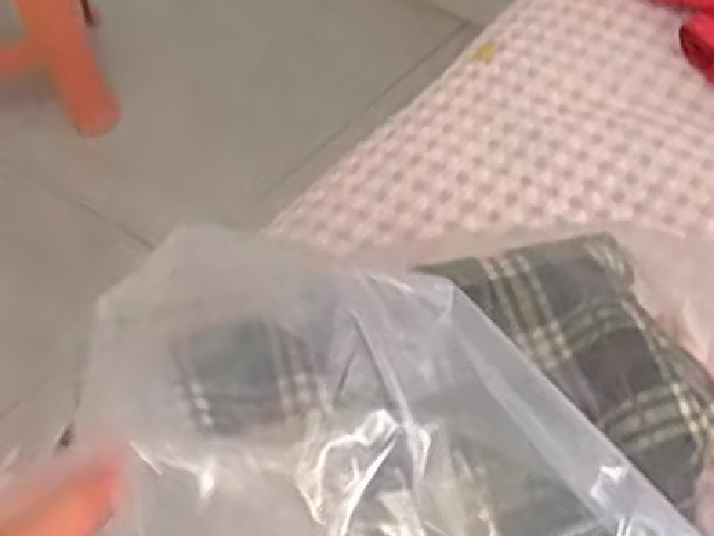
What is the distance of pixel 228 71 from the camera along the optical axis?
7.060 ft

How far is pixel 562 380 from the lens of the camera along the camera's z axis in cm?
52.3

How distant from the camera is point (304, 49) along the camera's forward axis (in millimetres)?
2091

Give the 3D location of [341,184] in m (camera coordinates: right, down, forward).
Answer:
(-0.011, -0.071, 0.939)

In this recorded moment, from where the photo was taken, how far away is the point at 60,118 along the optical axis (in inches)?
68.59

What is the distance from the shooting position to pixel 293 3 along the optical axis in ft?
6.83

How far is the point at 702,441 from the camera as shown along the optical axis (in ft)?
1.59

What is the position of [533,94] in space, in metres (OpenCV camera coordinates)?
(0.165, -0.161, 0.998)

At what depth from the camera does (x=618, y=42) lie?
1.05 meters

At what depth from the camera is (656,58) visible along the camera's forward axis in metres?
1.03

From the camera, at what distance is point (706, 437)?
485 mm
